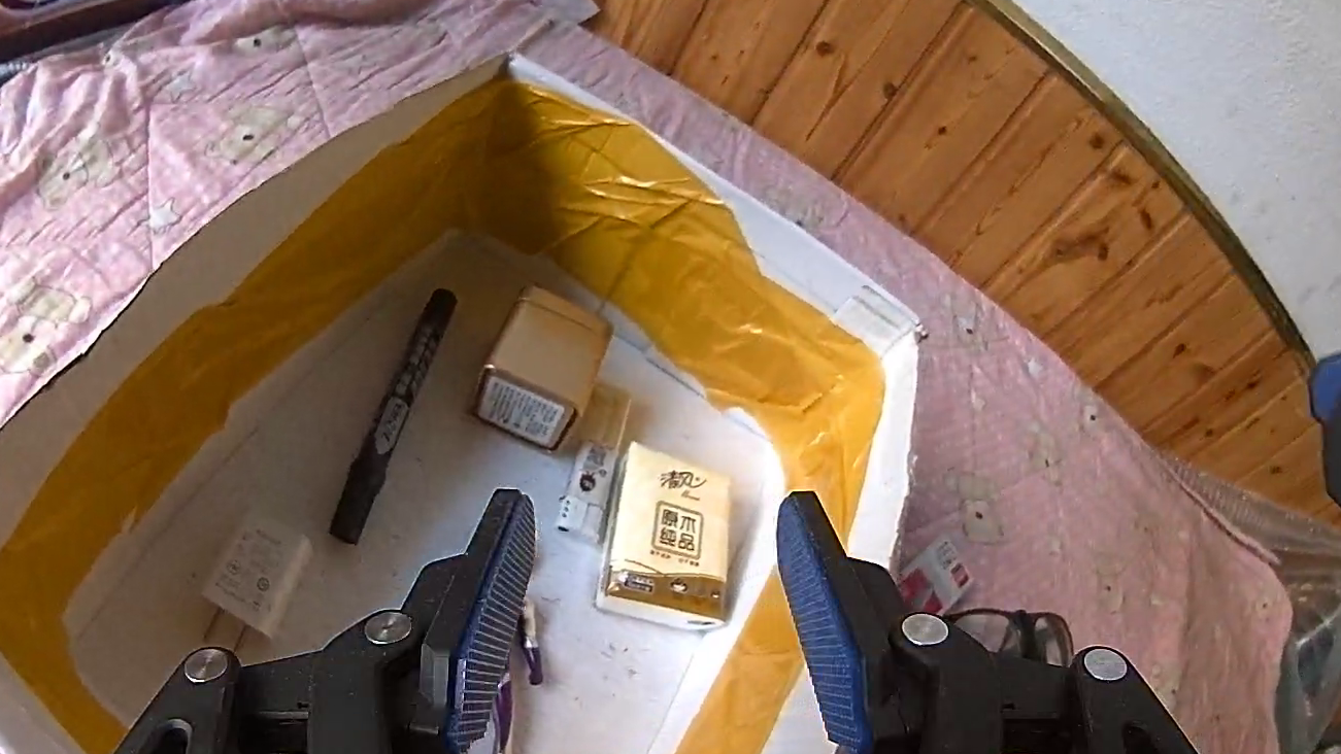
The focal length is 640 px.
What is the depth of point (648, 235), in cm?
29.4
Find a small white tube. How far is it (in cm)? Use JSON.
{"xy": [589, 484], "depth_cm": 27.7}
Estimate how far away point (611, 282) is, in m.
0.322
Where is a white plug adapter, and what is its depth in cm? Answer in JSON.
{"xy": [262, 572], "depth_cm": 18.9}
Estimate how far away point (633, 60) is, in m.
0.540
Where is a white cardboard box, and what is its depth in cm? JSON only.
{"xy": [901, 422], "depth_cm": 22.8}
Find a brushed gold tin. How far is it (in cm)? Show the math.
Pixel: (545, 366)
Endpoints: (513, 435), (573, 302)
Size in pixels = √((573 - 513)² + (435 - 302)²) = 146 px
Actual size ≈ 6.5 cm
Depth = focal length × actual size / size in pixels = 640 × 6.5 / 146 = 28.5 cm
